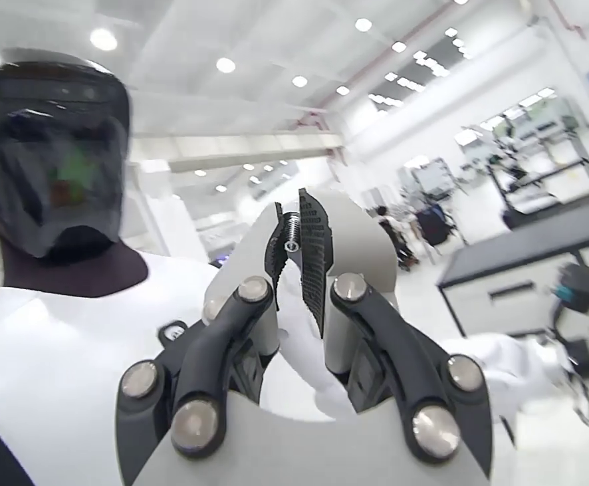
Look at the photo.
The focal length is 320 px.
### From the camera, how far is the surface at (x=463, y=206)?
466.7 centimetres

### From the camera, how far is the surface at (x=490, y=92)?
548.0 centimetres

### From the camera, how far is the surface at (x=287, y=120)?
718.7 centimetres

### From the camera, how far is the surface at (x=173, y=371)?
8.0 centimetres

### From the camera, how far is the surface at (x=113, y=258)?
40.5 centimetres

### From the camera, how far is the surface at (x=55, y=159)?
34.0 centimetres

